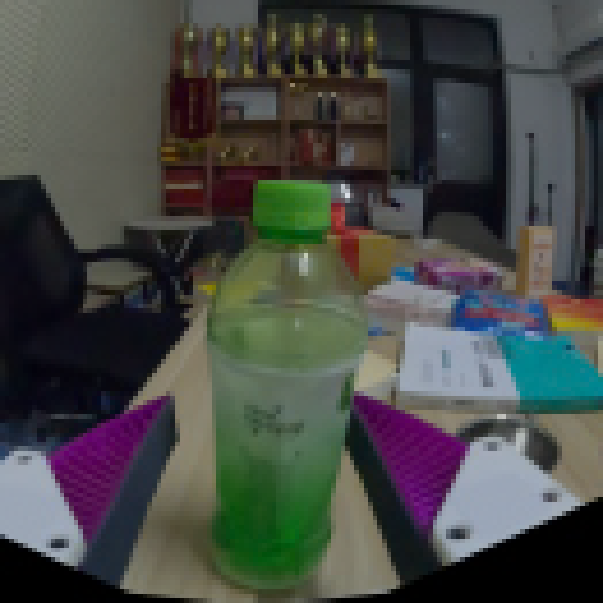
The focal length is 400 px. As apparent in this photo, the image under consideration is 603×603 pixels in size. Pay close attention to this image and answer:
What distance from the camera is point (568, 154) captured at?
9.757ft

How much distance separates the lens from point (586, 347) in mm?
463

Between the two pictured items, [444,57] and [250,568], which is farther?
[444,57]

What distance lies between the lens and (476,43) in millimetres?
2707

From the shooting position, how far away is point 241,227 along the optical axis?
2.67 metres

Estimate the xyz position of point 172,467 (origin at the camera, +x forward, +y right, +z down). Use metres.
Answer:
(0.274, -0.092, 0.128)

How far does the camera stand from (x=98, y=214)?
6.291 ft

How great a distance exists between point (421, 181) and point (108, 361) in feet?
8.95

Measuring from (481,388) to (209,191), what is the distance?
2704mm

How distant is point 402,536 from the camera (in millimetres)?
86

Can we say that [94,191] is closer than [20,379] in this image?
No

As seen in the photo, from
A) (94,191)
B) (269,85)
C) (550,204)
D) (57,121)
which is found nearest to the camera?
(57,121)

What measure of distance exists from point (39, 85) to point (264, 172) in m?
1.78

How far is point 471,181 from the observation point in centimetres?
304.1

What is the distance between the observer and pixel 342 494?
0.26 metres

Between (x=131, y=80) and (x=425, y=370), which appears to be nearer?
(x=425, y=370)

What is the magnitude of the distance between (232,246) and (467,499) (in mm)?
2599

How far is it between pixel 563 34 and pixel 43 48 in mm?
4157

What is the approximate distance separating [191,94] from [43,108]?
141.4 centimetres

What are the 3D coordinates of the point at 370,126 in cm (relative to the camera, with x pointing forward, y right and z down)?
(281.3, 54.8, -130.0)

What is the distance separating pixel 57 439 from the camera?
1224mm

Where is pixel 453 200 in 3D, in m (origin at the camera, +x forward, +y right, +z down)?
(3.076, 1.268, -0.789)

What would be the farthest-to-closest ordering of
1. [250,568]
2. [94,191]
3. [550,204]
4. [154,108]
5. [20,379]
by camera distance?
[550,204] → [154,108] → [94,191] → [20,379] → [250,568]
